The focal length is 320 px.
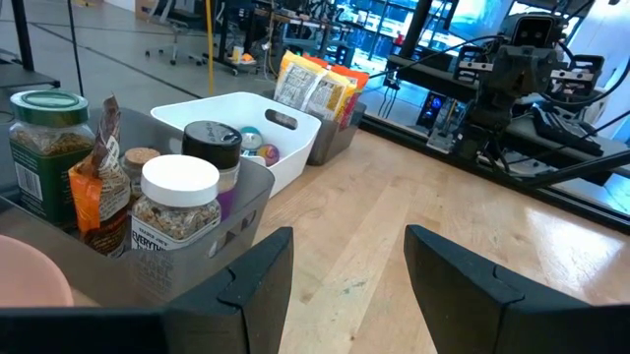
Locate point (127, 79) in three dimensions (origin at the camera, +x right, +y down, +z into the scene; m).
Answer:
(-1.830, -0.976, 3.043)

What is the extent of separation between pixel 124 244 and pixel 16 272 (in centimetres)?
8.7

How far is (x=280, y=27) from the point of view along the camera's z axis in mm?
4478

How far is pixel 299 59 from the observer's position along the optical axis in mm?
468

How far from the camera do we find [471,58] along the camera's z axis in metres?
0.496

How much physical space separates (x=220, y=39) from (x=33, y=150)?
4606 mm

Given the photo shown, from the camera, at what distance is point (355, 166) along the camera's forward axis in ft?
1.802

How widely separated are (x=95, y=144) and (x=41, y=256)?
70 millimetres

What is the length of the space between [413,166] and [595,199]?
0.431m

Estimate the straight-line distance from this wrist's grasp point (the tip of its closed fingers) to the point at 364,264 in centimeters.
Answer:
23.6

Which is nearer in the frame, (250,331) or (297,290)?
(250,331)

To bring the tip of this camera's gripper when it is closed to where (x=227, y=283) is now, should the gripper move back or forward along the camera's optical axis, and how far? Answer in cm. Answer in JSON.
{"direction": "back", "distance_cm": 4.3}

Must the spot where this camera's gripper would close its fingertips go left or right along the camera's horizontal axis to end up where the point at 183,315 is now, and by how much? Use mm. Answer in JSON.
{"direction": "left", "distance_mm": 26}

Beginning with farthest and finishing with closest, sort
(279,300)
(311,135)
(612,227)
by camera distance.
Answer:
(612,227), (311,135), (279,300)

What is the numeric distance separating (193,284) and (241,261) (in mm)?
172

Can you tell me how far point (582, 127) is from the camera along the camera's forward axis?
0.965 metres

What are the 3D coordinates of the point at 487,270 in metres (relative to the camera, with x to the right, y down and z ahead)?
(0.038, 0.020, 0.071)

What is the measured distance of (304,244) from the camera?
0.336 m

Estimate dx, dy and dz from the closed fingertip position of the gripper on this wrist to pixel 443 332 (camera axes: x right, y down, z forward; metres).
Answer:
(0.022, 0.020, -0.029)

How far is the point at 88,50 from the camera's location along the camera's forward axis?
3.508 m

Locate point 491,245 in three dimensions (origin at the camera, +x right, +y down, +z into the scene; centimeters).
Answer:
(23.6, 8.8, 43.0)

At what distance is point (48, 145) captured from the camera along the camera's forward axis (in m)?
0.218

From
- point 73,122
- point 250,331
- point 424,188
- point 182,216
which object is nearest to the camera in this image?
point 250,331

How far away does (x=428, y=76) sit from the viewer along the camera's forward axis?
1.057 metres

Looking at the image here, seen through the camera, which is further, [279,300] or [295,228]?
[295,228]

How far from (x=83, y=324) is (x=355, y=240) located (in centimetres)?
34.0

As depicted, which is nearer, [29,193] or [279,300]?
[279,300]
